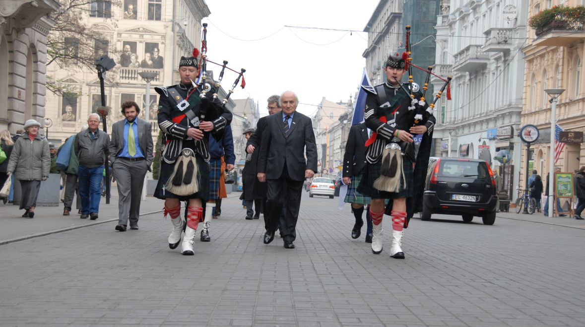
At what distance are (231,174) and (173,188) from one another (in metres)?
11.3

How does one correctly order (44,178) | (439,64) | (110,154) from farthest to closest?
(439,64) > (44,178) > (110,154)

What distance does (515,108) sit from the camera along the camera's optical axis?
4062 cm

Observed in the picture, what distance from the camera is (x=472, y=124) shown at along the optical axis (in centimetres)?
4959

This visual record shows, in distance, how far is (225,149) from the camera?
984 centimetres

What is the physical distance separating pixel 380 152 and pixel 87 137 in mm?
7071

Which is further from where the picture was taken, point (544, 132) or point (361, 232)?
point (544, 132)

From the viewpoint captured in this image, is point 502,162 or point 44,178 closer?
point 44,178

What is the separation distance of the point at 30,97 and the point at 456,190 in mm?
14340

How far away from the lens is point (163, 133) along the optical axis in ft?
28.7

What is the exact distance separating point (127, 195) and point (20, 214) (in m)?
4.31

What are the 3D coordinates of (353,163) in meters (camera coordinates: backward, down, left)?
(-11.02, 0.01, -0.87)

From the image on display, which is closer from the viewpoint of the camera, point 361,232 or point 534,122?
point 361,232

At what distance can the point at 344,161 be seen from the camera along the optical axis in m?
10.8

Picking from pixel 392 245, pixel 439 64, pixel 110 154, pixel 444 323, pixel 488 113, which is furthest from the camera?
pixel 439 64

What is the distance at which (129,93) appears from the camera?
57031 millimetres

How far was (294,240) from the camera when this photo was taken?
390 inches

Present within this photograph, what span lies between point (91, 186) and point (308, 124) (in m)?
5.49

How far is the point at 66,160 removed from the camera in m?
14.9

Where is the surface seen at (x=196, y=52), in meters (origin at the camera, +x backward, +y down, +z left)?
(-8.95, -1.29, 1.12)

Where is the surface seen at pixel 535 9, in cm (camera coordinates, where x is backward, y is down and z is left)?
(-3922, -785, -1241)

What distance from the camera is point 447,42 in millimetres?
59125

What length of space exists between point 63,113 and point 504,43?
1257 inches
